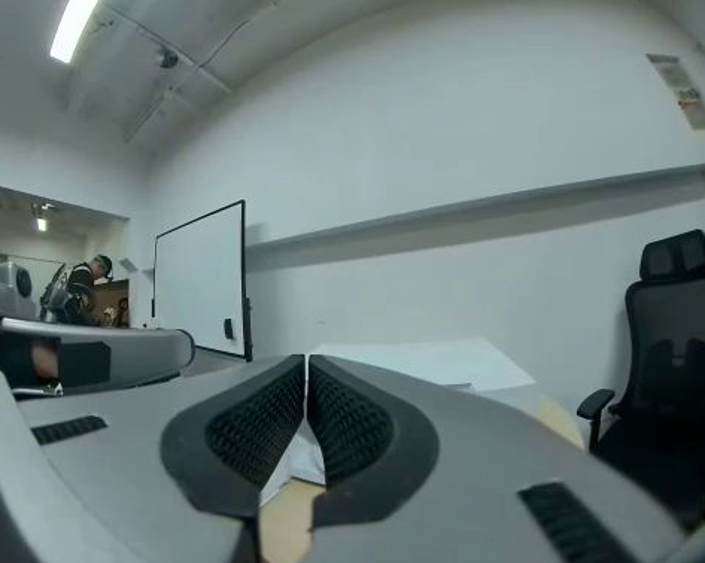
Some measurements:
(1) Please identify which of the point at x=334, y=365 and the point at x=362, y=45 is nearest the camera.
Solution: Going with the point at x=334, y=365.
(2) More than 60 in between the camera and the point at x=160, y=185?
Solution: yes
(3) What's the distance to the point at x=143, y=316 from the camera position?
Solution: 69.6 in, roughly.
(4) Give me the depth of the point at x=418, y=125.
Solution: I'd estimate 36.8 in.
